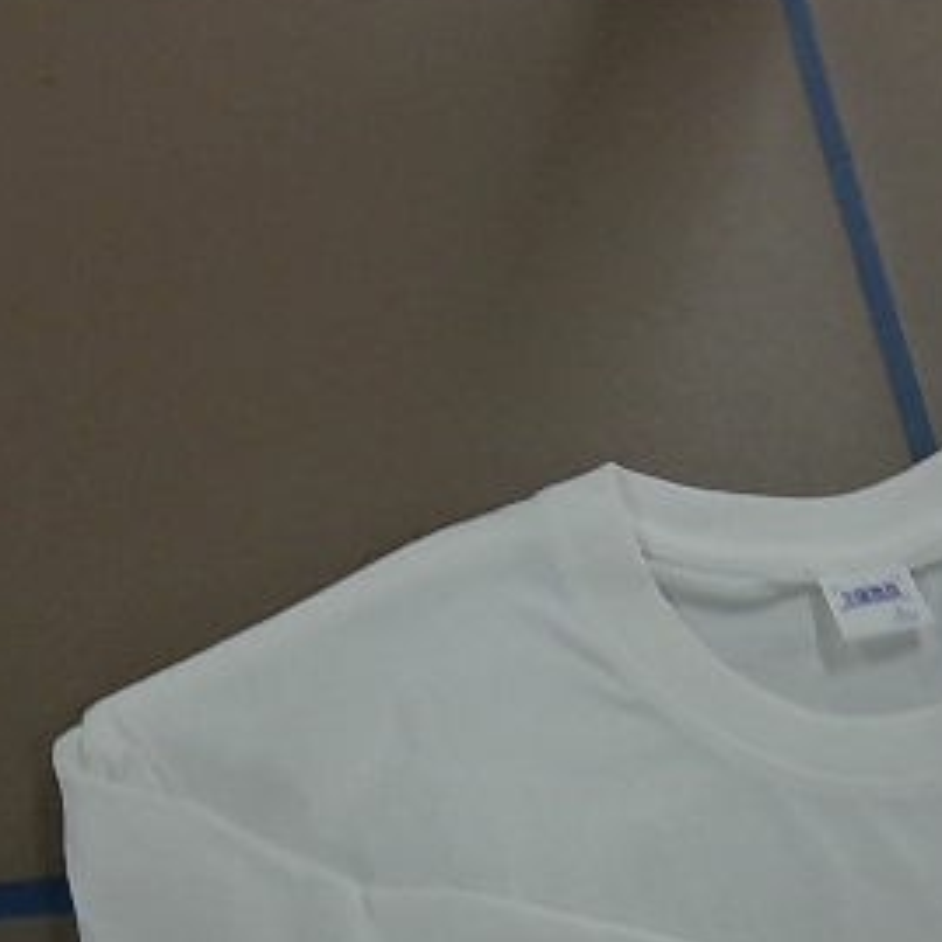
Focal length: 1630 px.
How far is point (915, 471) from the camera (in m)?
0.536
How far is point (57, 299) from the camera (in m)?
0.534
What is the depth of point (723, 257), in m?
0.565
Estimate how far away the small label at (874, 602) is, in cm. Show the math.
Actual size: about 2.9 cm
Edge pixels: (832, 611), (918, 594)
Apparent size = sqrt((918 - 832)^2 + (611 - 594)^2) = 88 px
Distance = focal length * actual size / apparent size = 1630 * 2.9 / 88 = 53.7 cm
